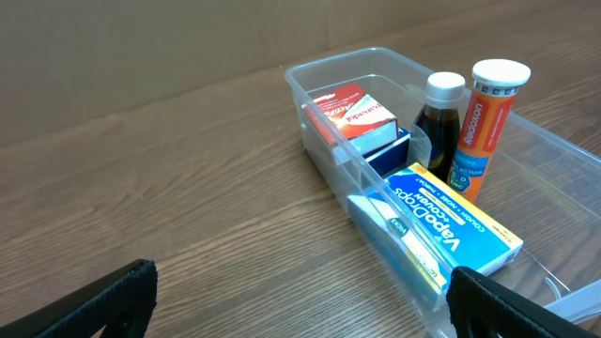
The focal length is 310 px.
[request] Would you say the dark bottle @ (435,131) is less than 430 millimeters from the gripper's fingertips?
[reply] Yes.
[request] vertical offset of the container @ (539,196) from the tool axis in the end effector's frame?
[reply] 54 millimeters down.
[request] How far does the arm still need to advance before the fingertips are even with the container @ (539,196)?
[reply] Around 138 millimeters.
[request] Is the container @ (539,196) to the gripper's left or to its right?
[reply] Right.
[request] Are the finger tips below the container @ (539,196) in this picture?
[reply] Yes.
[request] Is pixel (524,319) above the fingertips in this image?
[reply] No.
